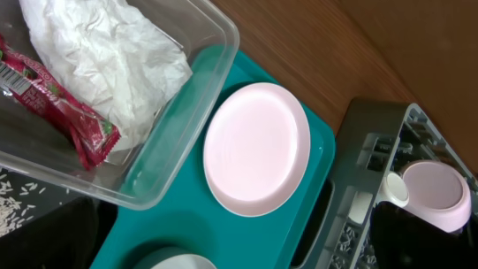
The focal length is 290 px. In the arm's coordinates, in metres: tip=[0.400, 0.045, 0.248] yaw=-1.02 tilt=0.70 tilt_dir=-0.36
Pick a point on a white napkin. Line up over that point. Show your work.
White napkin: at (102, 48)
Going straight down, the gripper lands at: (110, 134)
Error right in the picture ≈ -0.006 m
Error up in the picture ≈ 0.081 m
Picture right, in the arm's axes = (cos(yaw), sin(yaw)) = (cos(-1.02), sin(-1.02)) = (0.523, -0.852)
Picture up, in the arm's axes = (-sin(yaw), cos(yaw)) = (0.852, 0.523)
Move = error right × picture right + error up × picture up = -0.006 × (0.523, -0.852) + 0.081 × (0.852, 0.523) = (0.066, 0.047) m
Target = tip + move = (0.400, 0.045) + (0.066, 0.047) = (0.466, 0.092) m
Length of the move = √(0.066² + 0.047²) = 0.081 m
Lined up to begin with (within 0.02 m)? 0.081 ≥ 0.02, so no
